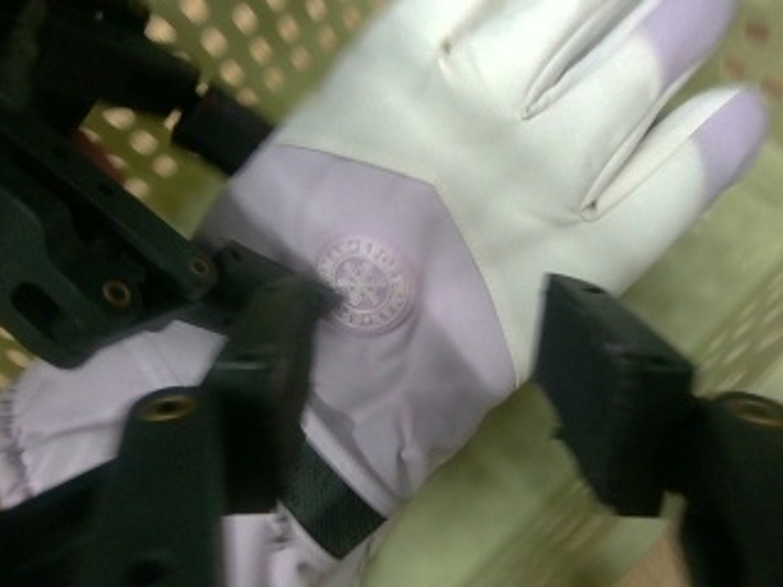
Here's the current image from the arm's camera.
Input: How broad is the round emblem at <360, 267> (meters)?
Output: That'd be about 0.02 m.
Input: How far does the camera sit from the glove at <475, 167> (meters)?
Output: Its depth is about 0.13 m.
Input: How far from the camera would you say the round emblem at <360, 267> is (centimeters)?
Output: It's 13 cm away.
